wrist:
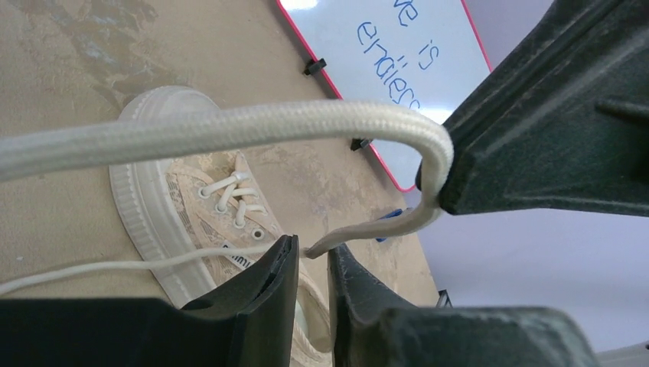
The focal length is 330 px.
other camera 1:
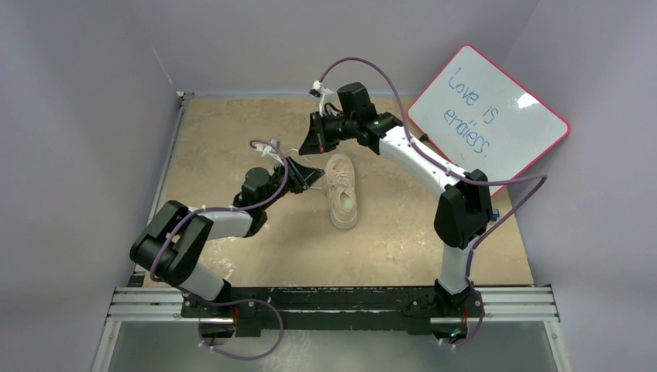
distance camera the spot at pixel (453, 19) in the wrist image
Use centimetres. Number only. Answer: 58.7
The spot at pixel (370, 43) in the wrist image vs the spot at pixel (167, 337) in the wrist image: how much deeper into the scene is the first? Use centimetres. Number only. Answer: 51.0
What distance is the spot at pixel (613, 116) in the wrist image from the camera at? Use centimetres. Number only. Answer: 6.6
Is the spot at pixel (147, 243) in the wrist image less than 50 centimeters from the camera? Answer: yes
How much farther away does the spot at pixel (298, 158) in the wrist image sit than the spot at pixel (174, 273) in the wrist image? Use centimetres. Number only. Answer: 21.1
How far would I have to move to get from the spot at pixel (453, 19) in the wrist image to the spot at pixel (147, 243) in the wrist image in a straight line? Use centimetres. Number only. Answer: 60.8
